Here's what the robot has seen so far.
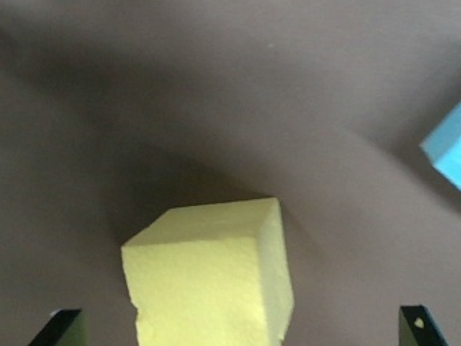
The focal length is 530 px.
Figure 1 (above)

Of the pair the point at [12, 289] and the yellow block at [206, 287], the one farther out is the point at [12, 289].
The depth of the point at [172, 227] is 24.6 centimeters.
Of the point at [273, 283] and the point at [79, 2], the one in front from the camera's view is the point at [273, 283].
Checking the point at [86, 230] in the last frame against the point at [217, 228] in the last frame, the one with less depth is the point at [217, 228] in the last frame.
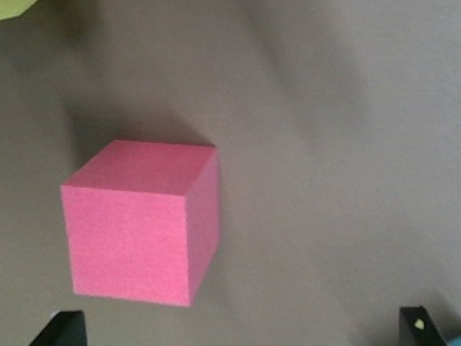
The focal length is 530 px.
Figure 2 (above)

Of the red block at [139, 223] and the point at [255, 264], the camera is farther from the point at [255, 264].
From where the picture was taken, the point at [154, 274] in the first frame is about 22.3 centimeters away.
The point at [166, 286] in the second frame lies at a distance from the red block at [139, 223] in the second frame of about 3.4 centimeters.
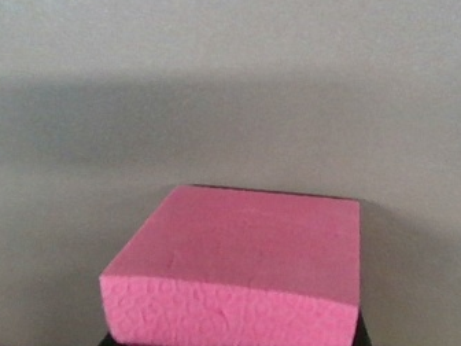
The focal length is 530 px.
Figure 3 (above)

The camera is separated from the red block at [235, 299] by 11.9 centimeters.
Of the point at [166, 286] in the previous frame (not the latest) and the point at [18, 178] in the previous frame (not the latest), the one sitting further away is the point at [18, 178] in the previous frame (not the latest).
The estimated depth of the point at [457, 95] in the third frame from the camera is 15.4 centimeters.
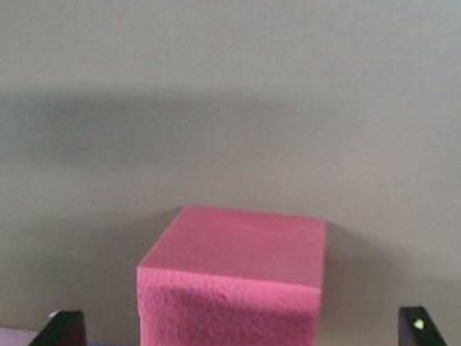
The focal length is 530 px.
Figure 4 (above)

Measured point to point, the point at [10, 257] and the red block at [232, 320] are 13.2 centimeters apart.
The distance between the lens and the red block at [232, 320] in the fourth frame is 17.1 centimeters.
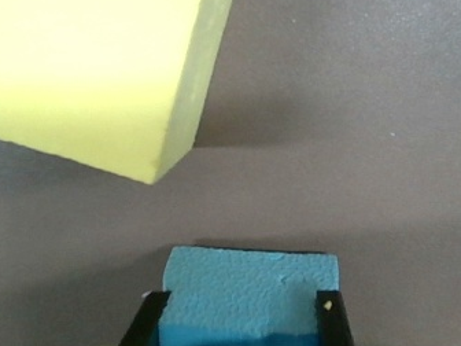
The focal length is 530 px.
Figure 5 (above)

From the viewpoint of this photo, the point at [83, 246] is 20.9 centimeters away.
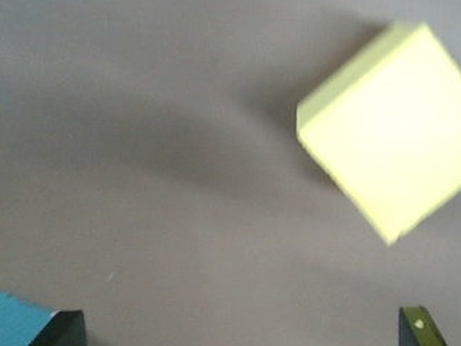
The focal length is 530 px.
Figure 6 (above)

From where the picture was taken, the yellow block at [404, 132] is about 20.4 centimeters away.
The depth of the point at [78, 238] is 28.8 centimeters.
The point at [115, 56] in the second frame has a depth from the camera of 28.2 centimeters.
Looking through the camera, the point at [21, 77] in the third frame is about 18.7 centimeters away.
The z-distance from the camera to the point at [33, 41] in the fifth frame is 14.0 centimeters.
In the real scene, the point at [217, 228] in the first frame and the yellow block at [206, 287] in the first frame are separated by 2.5 centimeters, point to point.
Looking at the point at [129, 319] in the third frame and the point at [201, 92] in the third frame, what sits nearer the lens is the point at [129, 319] in the third frame.
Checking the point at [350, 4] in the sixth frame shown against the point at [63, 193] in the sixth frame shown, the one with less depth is the point at [350, 4] in the sixth frame shown.
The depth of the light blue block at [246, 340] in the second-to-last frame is 14.9 centimeters.
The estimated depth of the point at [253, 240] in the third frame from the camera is 13.9 centimeters.
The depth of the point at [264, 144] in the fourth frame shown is 21.7 centimeters.
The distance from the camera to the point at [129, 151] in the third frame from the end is 23.0 centimeters.
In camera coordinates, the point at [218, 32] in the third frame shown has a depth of 16.6 centimeters.
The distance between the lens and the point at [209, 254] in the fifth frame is 18.6 centimeters.
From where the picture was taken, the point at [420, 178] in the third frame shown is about 16.4 centimeters away.
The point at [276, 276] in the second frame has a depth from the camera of 31.2 centimeters.
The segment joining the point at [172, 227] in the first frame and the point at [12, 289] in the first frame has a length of 12.6 centimeters.
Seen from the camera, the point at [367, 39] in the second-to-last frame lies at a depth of 18.3 centimeters.
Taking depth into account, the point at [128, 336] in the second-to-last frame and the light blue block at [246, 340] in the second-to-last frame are 3.2 centimeters apart.
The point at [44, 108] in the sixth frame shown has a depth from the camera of 27.1 centimeters.
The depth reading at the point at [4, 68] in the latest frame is 26.8 centimeters.
